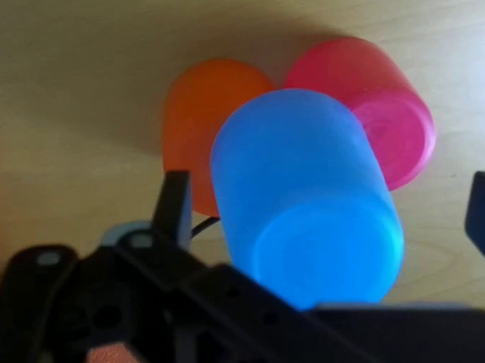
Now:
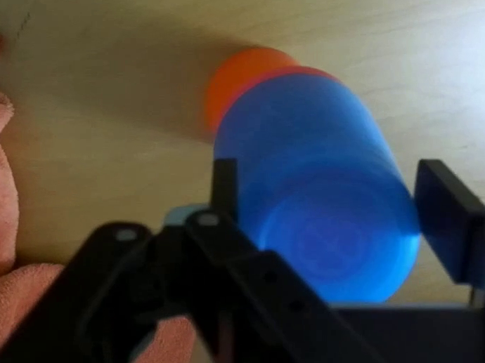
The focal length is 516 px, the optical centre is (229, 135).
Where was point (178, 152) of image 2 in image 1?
[136, 169]
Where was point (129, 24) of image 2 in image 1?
[81, 31]
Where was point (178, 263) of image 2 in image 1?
on the gripper
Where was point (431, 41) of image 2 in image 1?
[416, 57]
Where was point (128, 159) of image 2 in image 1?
[82, 175]
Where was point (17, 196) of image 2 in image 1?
out of view
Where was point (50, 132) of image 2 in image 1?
[0, 142]
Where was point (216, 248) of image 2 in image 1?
on the gripper
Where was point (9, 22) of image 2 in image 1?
out of view
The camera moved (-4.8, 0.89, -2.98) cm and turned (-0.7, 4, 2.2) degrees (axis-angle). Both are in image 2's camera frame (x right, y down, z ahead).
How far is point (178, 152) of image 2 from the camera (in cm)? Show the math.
In image 1: (136, 169)
Lens distortion: small
Without the rotation = (136, 169) rotated by (0.7, -4, -2.2) degrees = (100, 167)
Parallax in x = 100 − 178 = -78 px
Pixels from centre = 100 − 229 = -129 px
Depth = (focal length × move right − pixels from centre × move ahead) ÷ parallax = (516 × (-4.8) − (-129) × (-2.98)) ÷ (-78) = (-2476.8 − 384.42) ÷ (-78) = -2861.22 ÷ (-78) = 36.7 cm
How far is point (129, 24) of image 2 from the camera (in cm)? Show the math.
In image 1: (81, 31)
Lens distortion: small
Without the rotation = (81, 31) rotated by (0.7, -4, -2.2) degrees = (37, 29)
Parallax in x = 37 − 129 = -92 px
Pixels from centre = 37 − 229 = -192 px
Depth = (focal length × move right − pixels from centre × move ahead) ÷ parallax = (516 × (-4.8) − (-192) × (-2.98)) ÷ (-92) = (-2476.8 − 572.16) ÷ (-92) = -3048.96 ÷ (-92) = 33.1 cm
